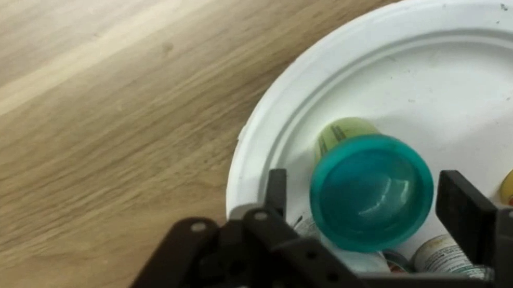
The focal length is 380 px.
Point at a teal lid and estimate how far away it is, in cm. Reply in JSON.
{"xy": [371, 180], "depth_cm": 15.7}
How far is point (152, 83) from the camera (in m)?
0.193
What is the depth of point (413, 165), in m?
0.150
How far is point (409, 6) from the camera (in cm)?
16.4
